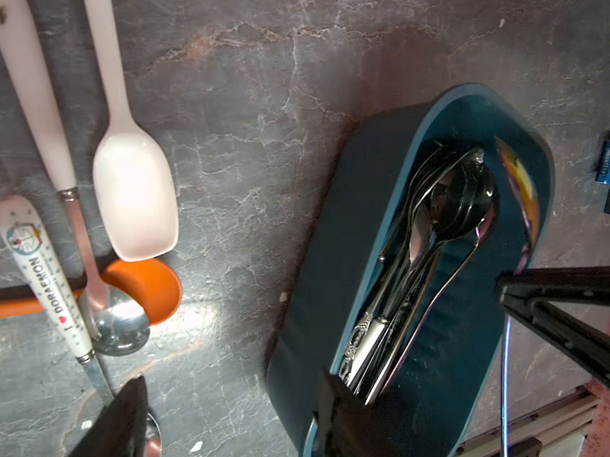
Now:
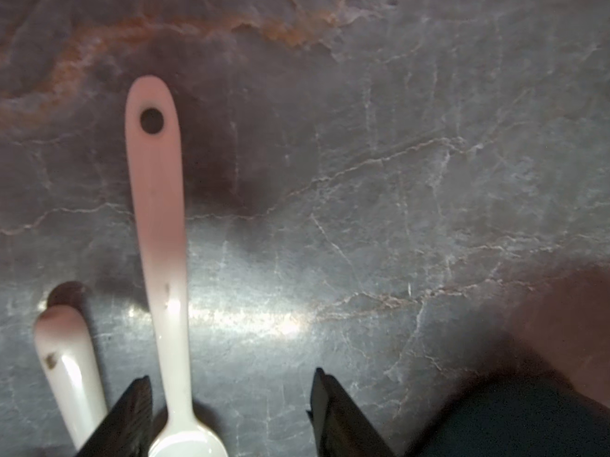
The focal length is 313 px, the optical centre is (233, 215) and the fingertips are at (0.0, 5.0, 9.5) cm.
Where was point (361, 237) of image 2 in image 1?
out of view
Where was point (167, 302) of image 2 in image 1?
out of view
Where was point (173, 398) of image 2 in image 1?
[110, 87]
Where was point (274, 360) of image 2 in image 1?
[191, 81]
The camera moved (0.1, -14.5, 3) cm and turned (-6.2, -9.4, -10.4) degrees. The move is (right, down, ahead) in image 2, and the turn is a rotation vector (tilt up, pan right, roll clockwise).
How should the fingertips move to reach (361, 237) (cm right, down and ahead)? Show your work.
Match in image 1: out of view, so can't triangulate
Estimated depth ~ 12.0 cm
Right of the camera = (x - centre x) * depth / focal length = (361 - 233) * 12.0 / 313 = 4.9 cm
Down from the camera = (y - centre y) * depth / focal length = (237 - 215) * 12.0 / 313 = 0.8 cm
From the fingertips = (right, down, depth) - fingertips = (4.9, 0.8, 12.0) - (0.0, 5.0, 9.5) = (4.9, -4.2, 2.5) cm
Between the fingers? no
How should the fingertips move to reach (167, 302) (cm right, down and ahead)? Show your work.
Match in image 1: out of view, so can't triangulate
Estimated depth ~ 9.8 cm
Right of the camera ~ -2.1 cm
Down from the camera ~ 2.5 cm
From the fingertips = (right, down, depth) - fingertips = (-2.1, 2.5, 9.8) - (0.0, 5.0, 9.5) = (-2.1, -2.5, 0.3) cm
Between the fingers? no
